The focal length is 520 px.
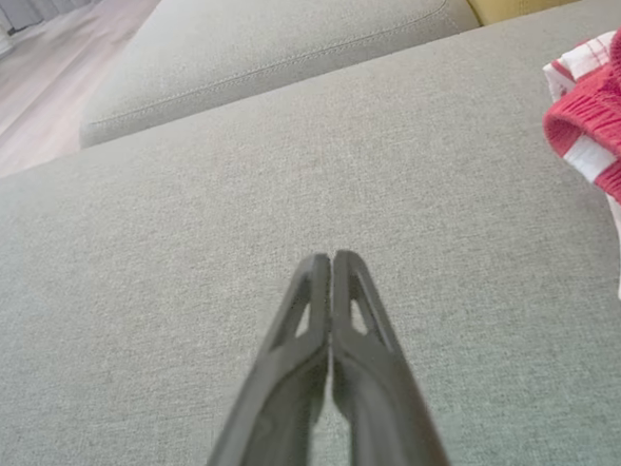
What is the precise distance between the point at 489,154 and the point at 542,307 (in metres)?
0.104

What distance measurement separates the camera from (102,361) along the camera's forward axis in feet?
0.866

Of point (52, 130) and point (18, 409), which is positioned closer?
point (18, 409)

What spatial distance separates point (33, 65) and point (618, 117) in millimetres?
3142

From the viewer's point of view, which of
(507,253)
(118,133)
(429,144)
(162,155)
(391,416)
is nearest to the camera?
(391,416)

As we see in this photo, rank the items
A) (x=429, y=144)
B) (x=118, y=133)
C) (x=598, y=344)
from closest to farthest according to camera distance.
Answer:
1. (x=598, y=344)
2. (x=429, y=144)
3. (x=118, y=133)

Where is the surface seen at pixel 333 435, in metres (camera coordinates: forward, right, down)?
(0.193, 0.009, 0.076)

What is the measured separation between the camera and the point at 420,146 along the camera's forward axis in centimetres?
30.3

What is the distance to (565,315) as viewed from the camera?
0.198m

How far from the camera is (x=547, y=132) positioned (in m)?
0.219

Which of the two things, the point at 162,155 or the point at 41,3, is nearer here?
the point at 162,155

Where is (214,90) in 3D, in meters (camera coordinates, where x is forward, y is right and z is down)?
(0.658, -0.121, -0.181)

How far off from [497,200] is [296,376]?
20.3 cm

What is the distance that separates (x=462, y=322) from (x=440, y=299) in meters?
0.015

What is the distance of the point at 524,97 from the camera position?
1.016 feet

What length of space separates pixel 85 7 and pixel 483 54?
3976mm

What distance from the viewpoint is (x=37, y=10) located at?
3813 mm

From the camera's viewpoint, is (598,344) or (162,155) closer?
(598,344)

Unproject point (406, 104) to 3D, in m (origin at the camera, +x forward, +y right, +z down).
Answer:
(0.347, 0.065, -0.087)

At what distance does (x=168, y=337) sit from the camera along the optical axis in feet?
0.847

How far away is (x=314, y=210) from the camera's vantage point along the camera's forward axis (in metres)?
0.290

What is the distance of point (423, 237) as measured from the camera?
0.815ft

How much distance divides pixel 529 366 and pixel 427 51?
312mm
